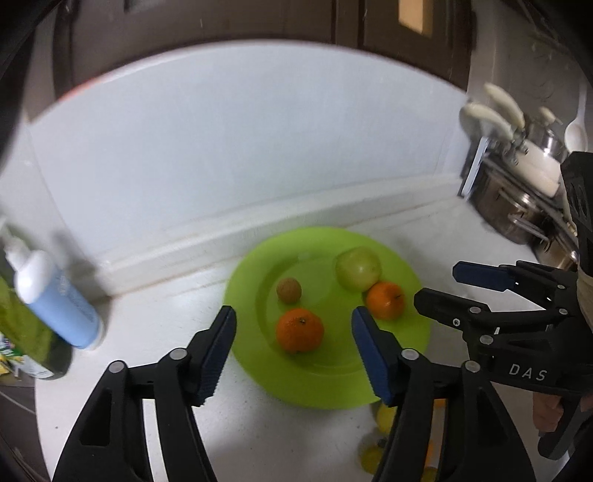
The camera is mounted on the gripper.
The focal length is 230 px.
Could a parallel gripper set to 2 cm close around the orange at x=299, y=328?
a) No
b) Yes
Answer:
a
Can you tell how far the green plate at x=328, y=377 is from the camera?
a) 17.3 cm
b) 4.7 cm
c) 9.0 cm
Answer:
a
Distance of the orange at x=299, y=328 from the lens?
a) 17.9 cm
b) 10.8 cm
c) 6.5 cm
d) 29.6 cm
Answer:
a
